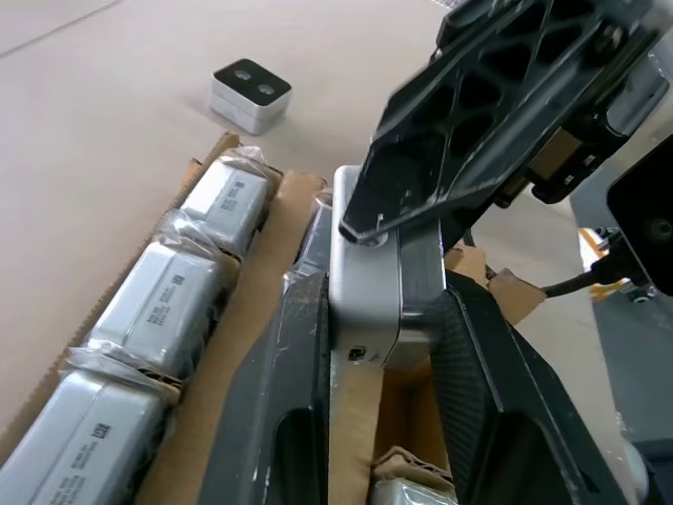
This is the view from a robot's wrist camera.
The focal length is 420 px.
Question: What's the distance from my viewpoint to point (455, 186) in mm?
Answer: 76 mm

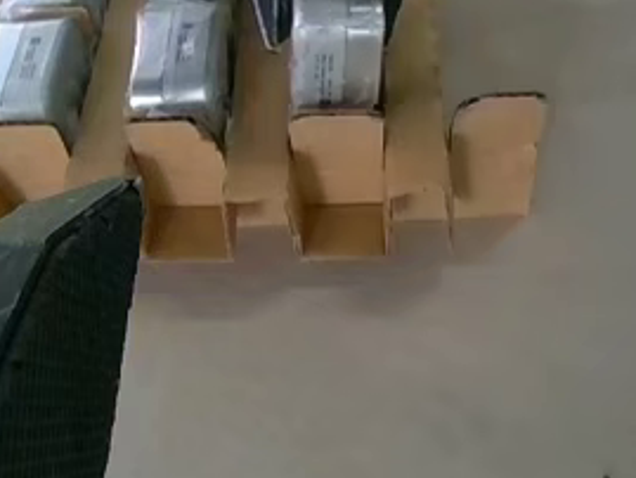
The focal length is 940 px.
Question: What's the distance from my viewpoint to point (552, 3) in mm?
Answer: 324 mm

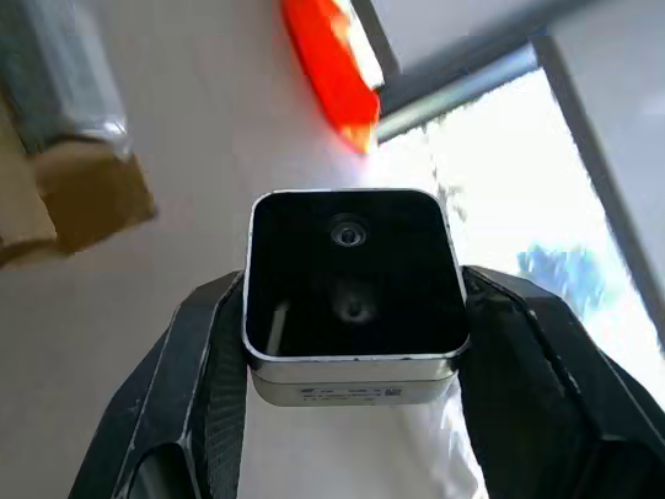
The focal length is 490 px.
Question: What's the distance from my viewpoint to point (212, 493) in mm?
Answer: 64 mm

